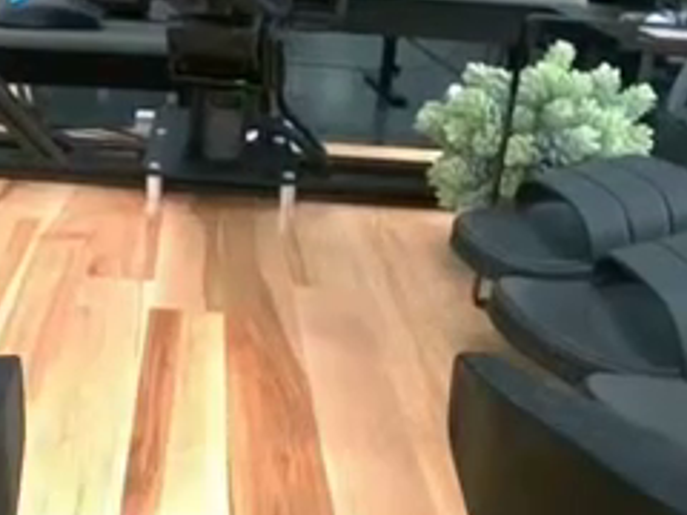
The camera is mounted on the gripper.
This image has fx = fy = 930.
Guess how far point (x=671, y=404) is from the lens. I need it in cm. Estimated at 36 cm.
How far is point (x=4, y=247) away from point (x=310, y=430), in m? Approximately 0.28 m.
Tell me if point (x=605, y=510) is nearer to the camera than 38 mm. no
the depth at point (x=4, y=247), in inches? About 24 in from the camera.
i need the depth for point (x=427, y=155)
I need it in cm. Approximately 87 cm.
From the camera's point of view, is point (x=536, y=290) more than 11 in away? yes
